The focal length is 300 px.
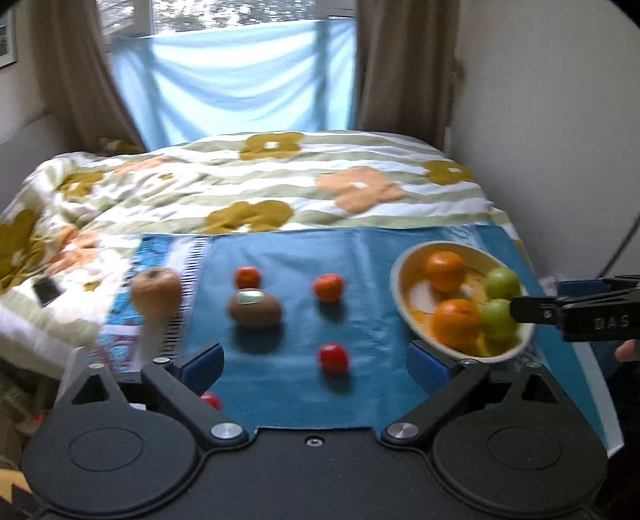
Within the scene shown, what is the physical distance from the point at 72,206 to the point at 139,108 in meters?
0.834

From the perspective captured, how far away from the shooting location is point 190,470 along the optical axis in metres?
0.047

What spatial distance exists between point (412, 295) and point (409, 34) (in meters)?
1.383

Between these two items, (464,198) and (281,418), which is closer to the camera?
(281,418)

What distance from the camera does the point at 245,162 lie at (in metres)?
1.078

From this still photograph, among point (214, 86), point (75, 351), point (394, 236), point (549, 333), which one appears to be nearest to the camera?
point (75, 351)

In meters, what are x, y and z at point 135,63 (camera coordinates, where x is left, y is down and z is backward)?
(0.966, -1.155, -1.074)

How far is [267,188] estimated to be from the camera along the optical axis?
0.907m

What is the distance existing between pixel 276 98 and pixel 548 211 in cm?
139.4

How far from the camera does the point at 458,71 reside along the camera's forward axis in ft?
3.539

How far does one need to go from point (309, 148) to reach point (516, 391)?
1.203 m

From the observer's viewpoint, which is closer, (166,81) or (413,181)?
(413,181)

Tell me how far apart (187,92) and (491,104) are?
1499mm

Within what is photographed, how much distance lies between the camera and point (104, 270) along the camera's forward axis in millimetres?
686

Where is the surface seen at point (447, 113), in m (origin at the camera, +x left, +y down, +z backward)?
(-0.681, -0.851, -1.260)

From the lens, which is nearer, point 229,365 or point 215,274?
point 229,365

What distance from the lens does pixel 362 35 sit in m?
1.076

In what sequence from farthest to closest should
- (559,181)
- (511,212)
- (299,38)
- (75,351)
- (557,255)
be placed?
(299,38) → (511,212) → (557,255) → (559,181) → (75,351)

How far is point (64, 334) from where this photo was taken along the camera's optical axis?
522mm

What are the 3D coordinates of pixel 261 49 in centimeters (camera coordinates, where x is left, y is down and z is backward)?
(27.6, -116.7, -118.1)

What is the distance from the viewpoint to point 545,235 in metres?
0.823

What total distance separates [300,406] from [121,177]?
115.8 cm

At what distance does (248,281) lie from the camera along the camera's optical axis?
14.44 inches
